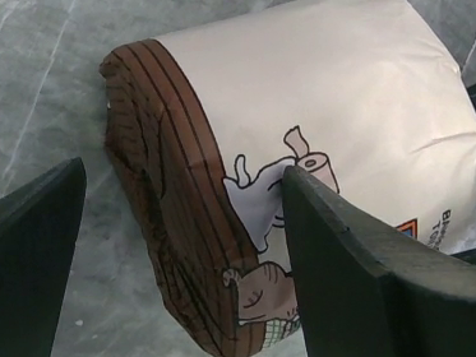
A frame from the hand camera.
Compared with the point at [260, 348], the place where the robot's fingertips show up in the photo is higher.
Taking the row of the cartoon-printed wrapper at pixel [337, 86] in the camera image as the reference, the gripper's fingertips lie below it.
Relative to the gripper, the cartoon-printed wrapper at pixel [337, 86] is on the right.
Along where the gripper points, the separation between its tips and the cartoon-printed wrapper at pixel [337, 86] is 2.6 cm.
